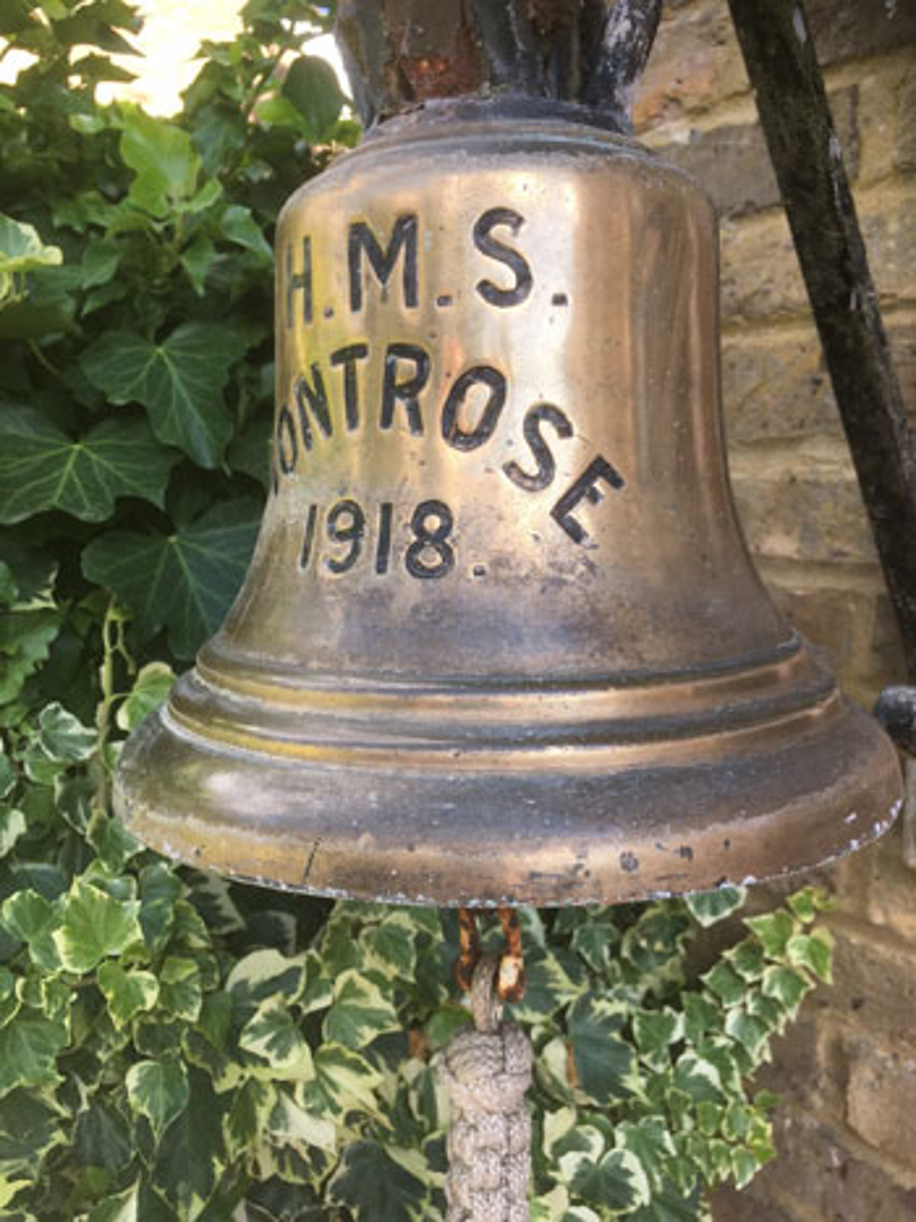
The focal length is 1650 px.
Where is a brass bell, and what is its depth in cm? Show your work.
Pixel: (501, 558)
Endpoints: (485, 103), (516, 896)
Size in the image = sqrt((516 - 485)^2 + (896 - 103)^2) = 794 px
Physical size ≈ 26.4 cm
Depth = focal length * physical size / size in the image = 1650 * 26.4 / 794 = 54.9 cm
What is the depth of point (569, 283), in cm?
55.3
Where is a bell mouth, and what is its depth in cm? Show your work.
Pixel: (509, 783)
Endpoints: (116, 791), (893, 783)
Size in the image = sqrt((893 - 116)^2 + (791 - 783)^2) = 777 px
Physical size ≈ 24.3 cm
Depth = focal length * physical size / size in the image = 1650 * 24.3 / 777 = 51.6 cm
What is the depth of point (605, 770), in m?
0.511
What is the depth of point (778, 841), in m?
0.518
